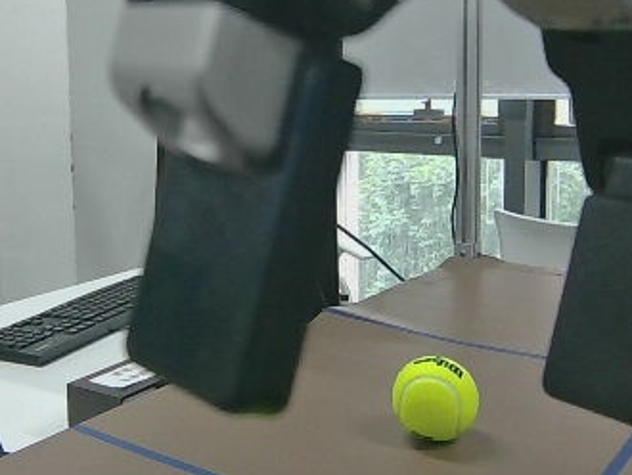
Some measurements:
### Someone wants to drag the keyboard at [60, 330] to the ball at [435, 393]. Do they drag it right or left in the picture?
right

### Is the ball narrow enough for a 6.6 inches grip? True or false?
true

### Does the keyboard at [60, 330] have to move farther from or closer to the camera to get to the ball?
closer

